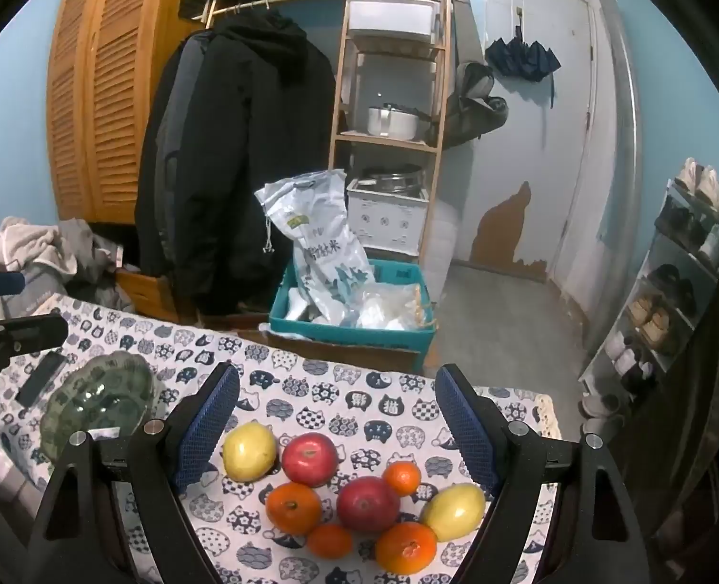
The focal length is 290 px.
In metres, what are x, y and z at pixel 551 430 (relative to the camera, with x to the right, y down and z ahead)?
(0.312, 0.219, 0.359)

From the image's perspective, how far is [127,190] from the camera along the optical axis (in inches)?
26.83

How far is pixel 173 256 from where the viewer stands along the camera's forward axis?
67.4cm

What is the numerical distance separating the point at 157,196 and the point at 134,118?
29.4 centimetres

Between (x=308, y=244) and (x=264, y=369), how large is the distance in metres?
0.288

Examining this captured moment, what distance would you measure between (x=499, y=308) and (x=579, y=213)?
80.9cm

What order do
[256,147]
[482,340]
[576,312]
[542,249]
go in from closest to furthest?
[256,147] < [482,340] < [576,312] < [542,249]

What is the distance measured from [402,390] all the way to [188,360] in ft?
1.151

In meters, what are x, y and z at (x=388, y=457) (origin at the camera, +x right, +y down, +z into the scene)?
(0.044, 0.227, 0.358)

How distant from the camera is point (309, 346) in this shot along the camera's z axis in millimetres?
610

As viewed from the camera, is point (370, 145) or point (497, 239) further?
point (497, 239)

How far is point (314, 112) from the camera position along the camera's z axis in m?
0.722

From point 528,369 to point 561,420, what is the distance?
267mm

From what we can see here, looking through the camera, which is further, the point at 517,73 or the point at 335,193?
the point at 517,73

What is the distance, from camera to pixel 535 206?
4.695 ft

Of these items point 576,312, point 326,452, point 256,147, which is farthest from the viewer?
point 576,312

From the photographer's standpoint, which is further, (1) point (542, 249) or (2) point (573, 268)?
(1) point (542, 249)

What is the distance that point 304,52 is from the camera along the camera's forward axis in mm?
645

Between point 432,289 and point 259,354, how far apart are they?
0.975m

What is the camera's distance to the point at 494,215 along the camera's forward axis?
1.514m

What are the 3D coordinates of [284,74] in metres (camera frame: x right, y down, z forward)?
(-0.194, -0.604, 0.630)

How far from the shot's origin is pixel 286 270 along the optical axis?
0.713 m

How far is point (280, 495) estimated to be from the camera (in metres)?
0.255
